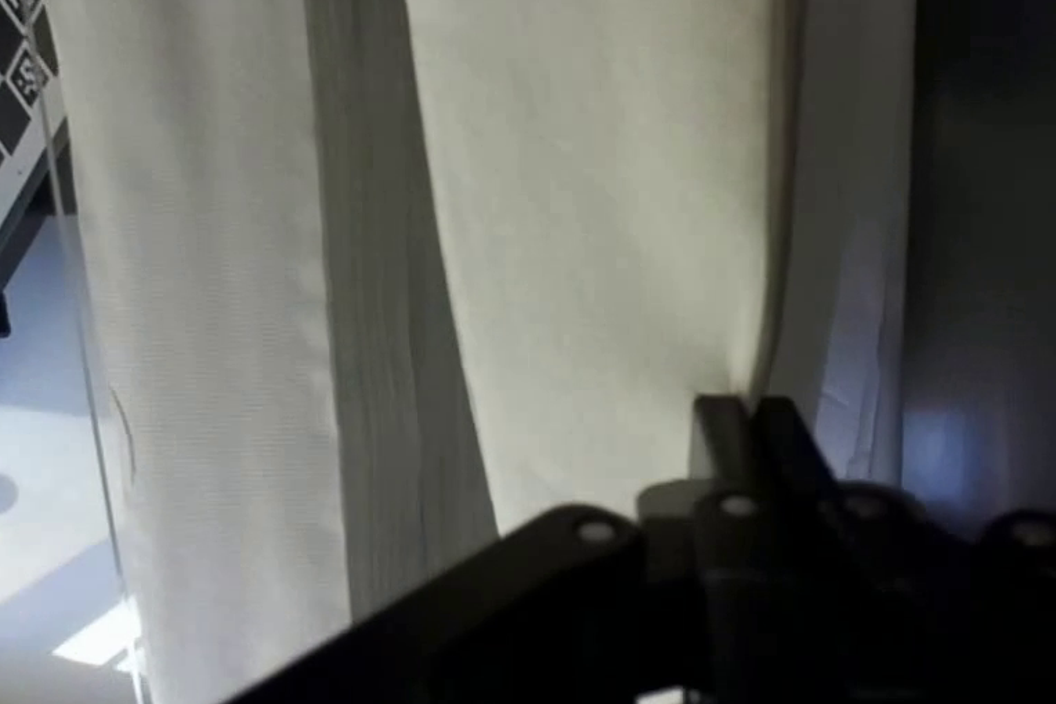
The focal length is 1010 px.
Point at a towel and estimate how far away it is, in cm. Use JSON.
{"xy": [593, 134], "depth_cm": 16.3}
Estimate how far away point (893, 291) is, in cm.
37.2
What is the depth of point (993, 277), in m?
0.496
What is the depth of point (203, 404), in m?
0.275
